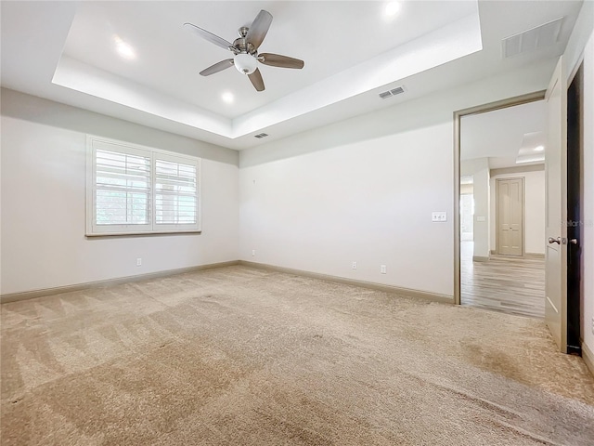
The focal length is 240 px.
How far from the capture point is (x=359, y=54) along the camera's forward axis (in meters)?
3.12

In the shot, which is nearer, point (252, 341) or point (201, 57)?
point (252, 341)

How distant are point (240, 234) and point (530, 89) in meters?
5.58

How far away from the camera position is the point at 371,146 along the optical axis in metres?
3.95

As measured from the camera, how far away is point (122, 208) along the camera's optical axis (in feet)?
14.0

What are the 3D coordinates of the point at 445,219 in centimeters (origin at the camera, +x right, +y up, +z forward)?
(200, 4, 327)

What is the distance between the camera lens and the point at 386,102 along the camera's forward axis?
11.9ft

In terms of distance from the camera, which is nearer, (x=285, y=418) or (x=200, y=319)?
(x=285, y=418)

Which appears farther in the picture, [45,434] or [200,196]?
[200,196]

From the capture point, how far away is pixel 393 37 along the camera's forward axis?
281cm

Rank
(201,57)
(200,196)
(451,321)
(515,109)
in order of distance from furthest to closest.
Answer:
(200,196)
(515,109)
(201,57)
(451,321)

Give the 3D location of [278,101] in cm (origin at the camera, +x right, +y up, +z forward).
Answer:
(-32, 215, 432)

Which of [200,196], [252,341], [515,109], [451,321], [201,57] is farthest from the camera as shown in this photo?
[200,196]

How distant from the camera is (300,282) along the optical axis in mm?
4395

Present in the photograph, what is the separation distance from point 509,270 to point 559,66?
16.0ft

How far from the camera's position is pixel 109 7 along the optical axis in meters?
2.40

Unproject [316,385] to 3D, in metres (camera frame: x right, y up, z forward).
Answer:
(0.13, -1.07, 1.61)

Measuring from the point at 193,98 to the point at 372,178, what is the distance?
338 cm

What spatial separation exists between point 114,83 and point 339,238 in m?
4.21

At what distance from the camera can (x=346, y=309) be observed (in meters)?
3.00

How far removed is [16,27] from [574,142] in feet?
16.7

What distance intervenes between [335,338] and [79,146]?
4668 millimetres

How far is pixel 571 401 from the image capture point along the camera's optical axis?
145 cm
